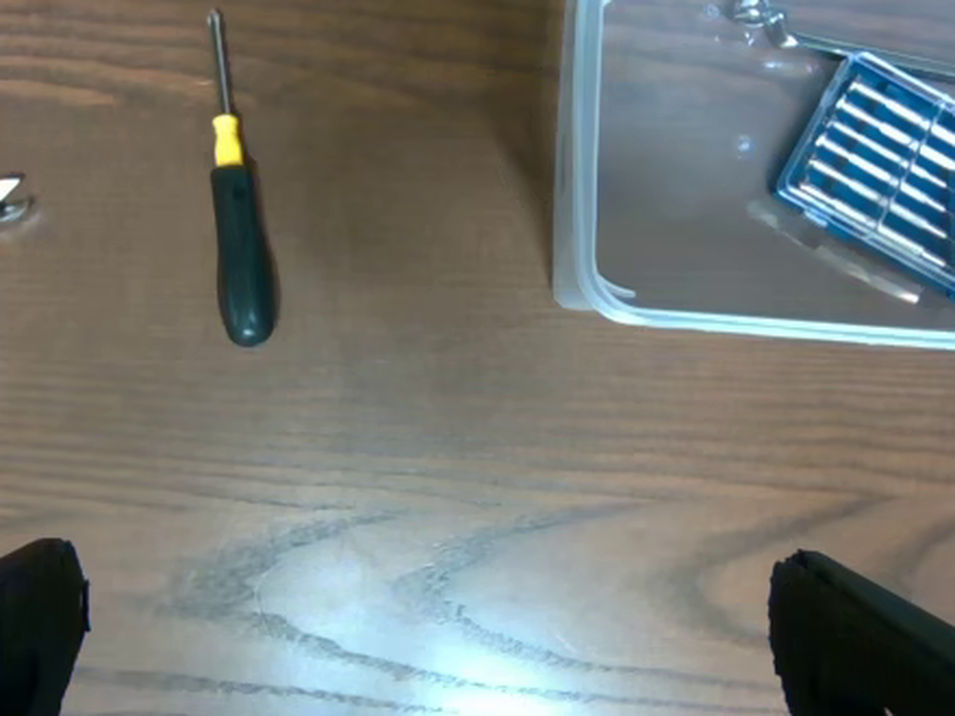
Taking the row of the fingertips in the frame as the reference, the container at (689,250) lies above it.
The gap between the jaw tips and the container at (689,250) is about 0.27 meters.
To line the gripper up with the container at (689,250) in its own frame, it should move 0.12 meters to the right and 0.03 meters down.
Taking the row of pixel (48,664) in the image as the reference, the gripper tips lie above it.
